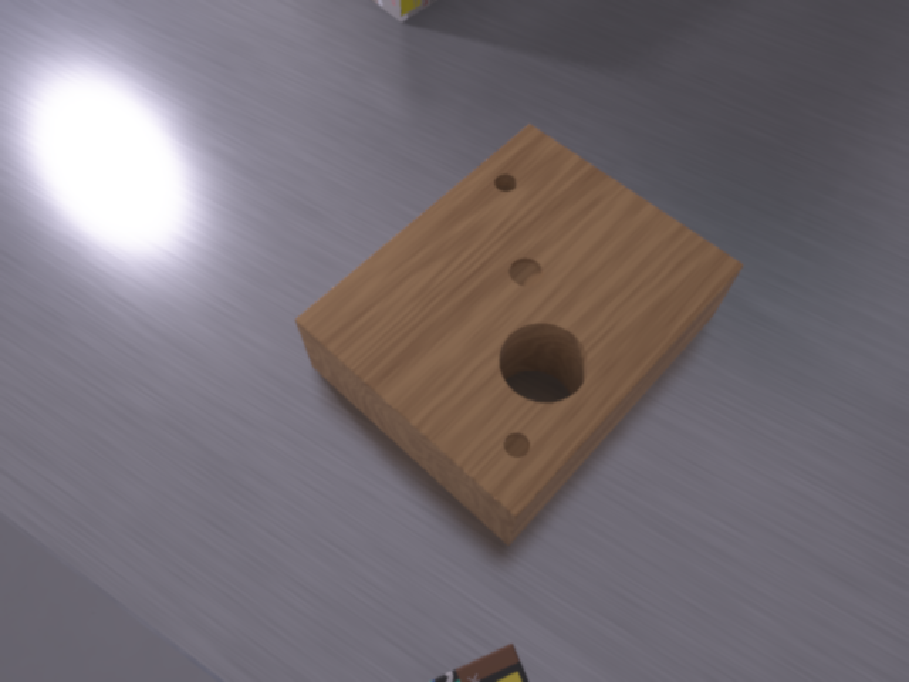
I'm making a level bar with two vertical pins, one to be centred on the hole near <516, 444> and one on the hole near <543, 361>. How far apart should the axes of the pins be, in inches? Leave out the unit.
1.7

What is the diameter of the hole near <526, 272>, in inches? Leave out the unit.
0.7

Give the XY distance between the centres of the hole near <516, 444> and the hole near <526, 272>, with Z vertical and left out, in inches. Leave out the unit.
3.5

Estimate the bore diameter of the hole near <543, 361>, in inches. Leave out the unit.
1.6

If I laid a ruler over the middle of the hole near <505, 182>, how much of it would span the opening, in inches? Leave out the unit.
0.5

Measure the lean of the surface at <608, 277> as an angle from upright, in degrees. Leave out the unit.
90

